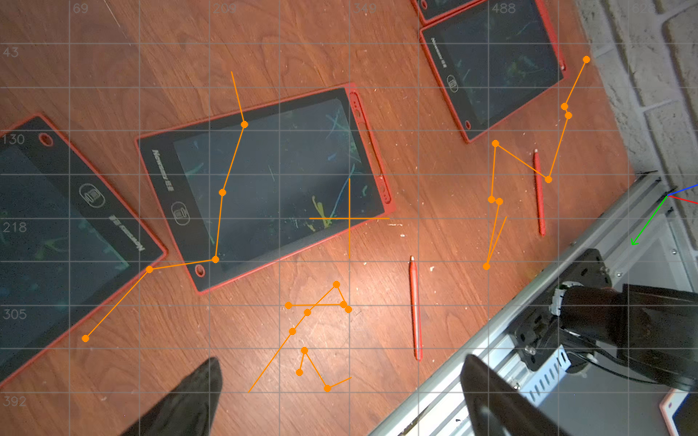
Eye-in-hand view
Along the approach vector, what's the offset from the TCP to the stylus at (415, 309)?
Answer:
About 15.6 cm.
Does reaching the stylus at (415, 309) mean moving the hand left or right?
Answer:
Right.
